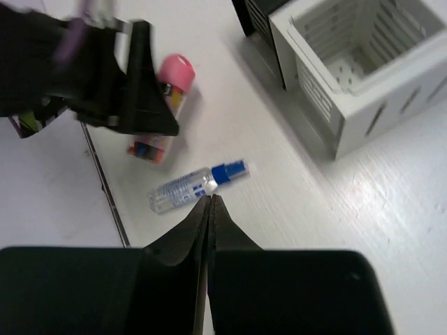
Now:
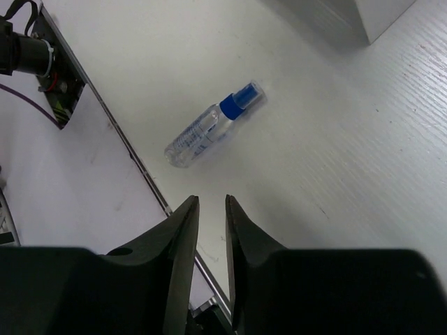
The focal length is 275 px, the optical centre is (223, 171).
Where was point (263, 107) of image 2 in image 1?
[245, 181]
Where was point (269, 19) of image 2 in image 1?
[265, 117]
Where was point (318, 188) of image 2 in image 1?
hidden
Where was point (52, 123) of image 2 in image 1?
[13, 128]
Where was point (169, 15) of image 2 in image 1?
hidden
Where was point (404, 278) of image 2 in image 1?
on the gripper
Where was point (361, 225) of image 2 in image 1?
hidden
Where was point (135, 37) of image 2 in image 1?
hidden
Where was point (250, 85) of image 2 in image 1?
[241, 161]
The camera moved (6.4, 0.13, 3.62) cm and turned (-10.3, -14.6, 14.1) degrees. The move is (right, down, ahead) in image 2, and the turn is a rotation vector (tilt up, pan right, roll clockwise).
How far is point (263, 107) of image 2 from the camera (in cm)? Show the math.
In image 1: (245, 181)
Lens distortion: small
With the camera's turn undone = (245, 181) rotated by (10.3, 14.6, -14.1) degrees = (314, 116)
Parallax in x = 314 - 263 = 51 px
Pixels from centre = 314 - 223 = 91 px
Depth = (focal length * move right - pixels from centre * move ahead) / parallax = (275 * 6.4 - 91 * 3.62) / 51 = (1760 - 329.42) / 51 = 1430.58 / 51 = 28.1 cm
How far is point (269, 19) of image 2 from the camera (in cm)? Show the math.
In image 1: (265, 117)
Lens distortion: small
With the camera's turn undone = (265, 117) rotated by (10.3, 14.6, -14.1) degrees = (322, 38)
Parallax in x = 322 - 269 = 53 px
Pixels from centre = 322 - 223 = 99 px
Depth = (focal length * move right - pixels from centre * move ahead) / parallax = (275 * 6.4 - 99 * 3.62) / 53 = (1760 - 358.38) / 53 = 1401.62 / 53 = 26.4 cm
